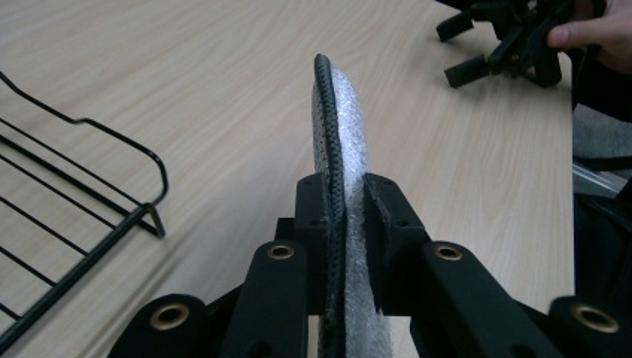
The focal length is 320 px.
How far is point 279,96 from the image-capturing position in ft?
1.012

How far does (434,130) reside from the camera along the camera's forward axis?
317mm

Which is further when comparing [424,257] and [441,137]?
[441,137]

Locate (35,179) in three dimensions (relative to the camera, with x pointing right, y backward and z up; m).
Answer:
(-0.191, -0.218, 0.000)

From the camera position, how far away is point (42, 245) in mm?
194

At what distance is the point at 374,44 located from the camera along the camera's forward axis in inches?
15.49

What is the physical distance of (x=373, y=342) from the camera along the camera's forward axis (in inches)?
3.44

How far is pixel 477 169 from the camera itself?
29.4cm

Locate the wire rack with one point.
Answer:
[82,187]

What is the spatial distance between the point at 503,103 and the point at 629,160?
5.584ft

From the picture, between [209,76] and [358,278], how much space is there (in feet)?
0.904

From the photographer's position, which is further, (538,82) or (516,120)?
(538,82)

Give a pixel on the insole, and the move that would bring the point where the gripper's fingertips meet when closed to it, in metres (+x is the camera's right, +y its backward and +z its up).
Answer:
(343, 112), offset (0.001, -0.012, 0.033)

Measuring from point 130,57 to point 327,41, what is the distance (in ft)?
0.685

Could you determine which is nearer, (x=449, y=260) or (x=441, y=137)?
(x=449, y=260)

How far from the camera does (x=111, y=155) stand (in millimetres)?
238

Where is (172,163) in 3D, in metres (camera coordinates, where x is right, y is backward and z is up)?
(-0.109, -0.244, 0.012)

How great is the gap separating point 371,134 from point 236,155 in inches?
4.88

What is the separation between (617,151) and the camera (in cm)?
165.2
